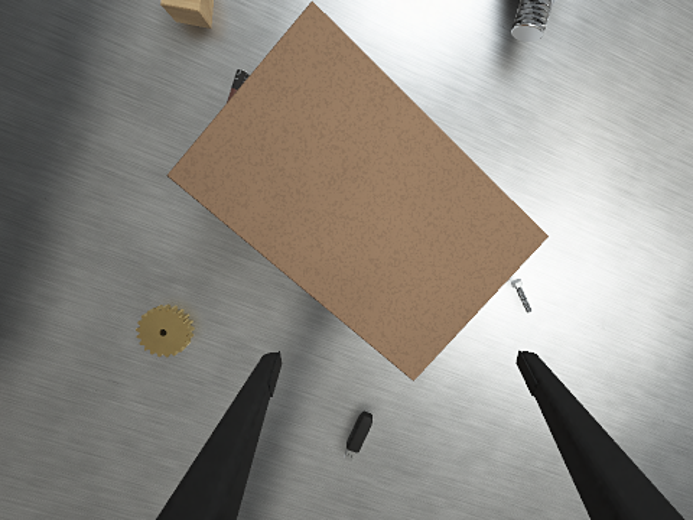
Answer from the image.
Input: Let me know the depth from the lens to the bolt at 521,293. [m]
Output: 0.346 meters
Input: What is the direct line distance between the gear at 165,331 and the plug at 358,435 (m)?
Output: 0.207 meters
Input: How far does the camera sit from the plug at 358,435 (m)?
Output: 0.359 meters
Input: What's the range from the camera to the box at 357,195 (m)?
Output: 0.240 meters
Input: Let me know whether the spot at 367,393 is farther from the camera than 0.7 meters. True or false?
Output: false
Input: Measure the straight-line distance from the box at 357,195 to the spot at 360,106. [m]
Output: 0.055 meters
